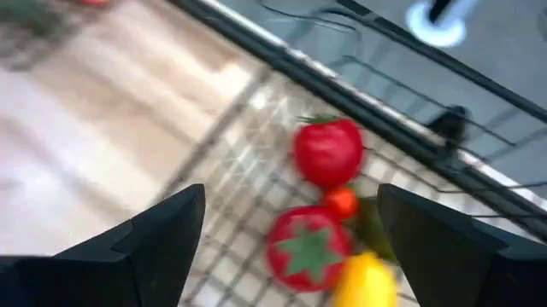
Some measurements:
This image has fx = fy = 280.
To centre the yellow pepper at (367, 284) in the photo, should the camera be panned left or right?
A) right B) left
A
If the camera had to dodge the yellow pepper at (367, 284), which way should it dodge, right or left?
A) right B) left
B
